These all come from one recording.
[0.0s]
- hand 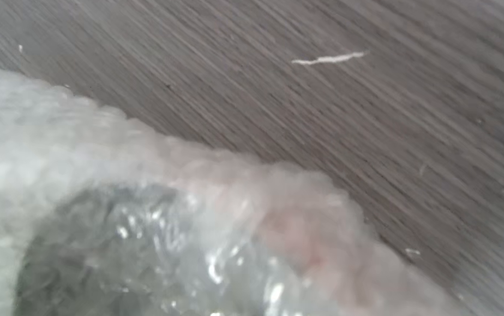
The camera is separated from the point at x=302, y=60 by 11.3 cm.
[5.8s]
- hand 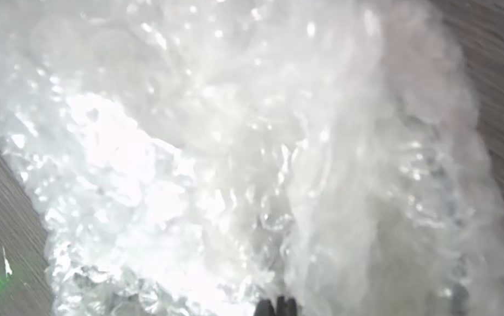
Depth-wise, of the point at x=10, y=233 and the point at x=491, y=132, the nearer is the point at x=491, y=132.
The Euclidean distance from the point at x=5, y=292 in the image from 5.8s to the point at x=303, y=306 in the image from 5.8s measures 28.5 cm.
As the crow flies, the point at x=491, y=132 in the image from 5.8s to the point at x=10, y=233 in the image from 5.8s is 29.8 cm.
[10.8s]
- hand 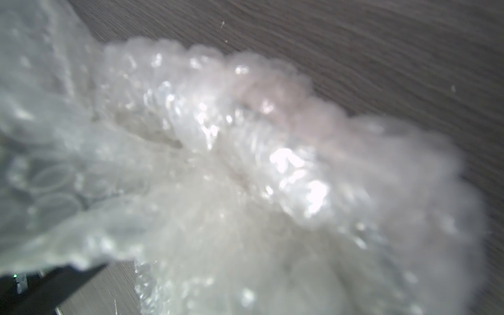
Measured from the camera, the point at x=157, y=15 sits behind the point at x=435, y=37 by 5.9 cm.
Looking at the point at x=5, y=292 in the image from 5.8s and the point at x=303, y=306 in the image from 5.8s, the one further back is the point at x=5, y=292 in the image from 5.8s.
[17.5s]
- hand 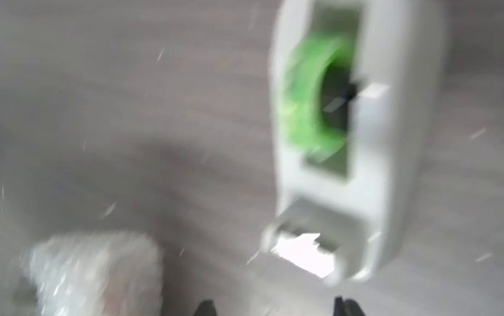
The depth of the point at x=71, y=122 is 34.4 cm.
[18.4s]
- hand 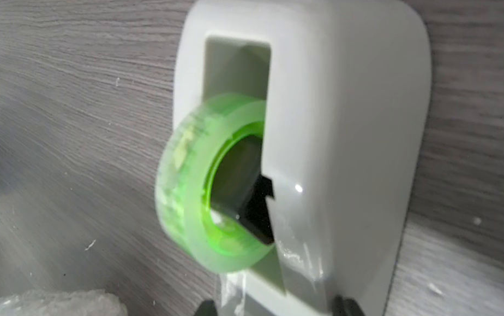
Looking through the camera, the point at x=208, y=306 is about 9.6 cm away.
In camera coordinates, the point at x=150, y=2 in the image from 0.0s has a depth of 13.6 cm.
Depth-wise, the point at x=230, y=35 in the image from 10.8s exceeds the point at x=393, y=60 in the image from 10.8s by 3.2 cm.
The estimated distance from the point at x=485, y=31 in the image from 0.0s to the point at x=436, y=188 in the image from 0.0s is 4.3 cm.
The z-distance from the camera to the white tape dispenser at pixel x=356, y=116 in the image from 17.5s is 12.8 cm.
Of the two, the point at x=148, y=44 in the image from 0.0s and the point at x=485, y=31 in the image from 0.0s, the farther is the point at x=148, y=44 in the image from 0.0s.
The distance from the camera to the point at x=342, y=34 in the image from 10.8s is 9.8 cm.
